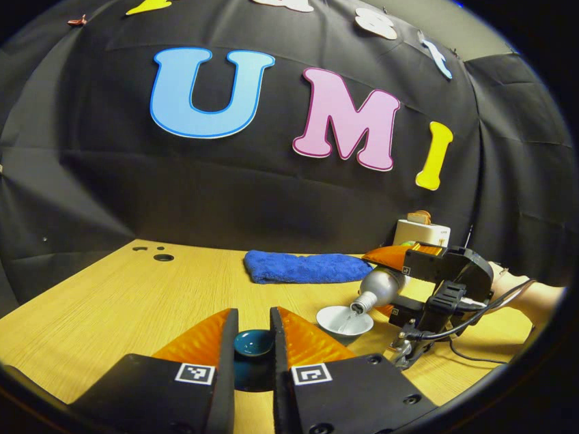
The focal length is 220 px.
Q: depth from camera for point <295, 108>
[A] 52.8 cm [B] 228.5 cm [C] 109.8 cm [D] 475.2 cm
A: [A]
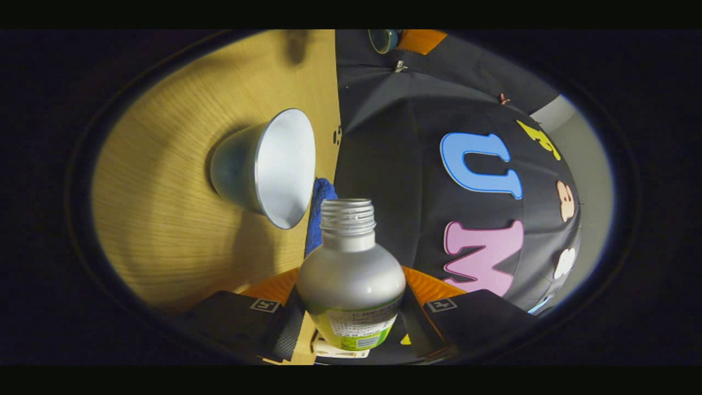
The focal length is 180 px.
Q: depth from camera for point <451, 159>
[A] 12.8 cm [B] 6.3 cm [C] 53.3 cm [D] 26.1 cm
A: [C]
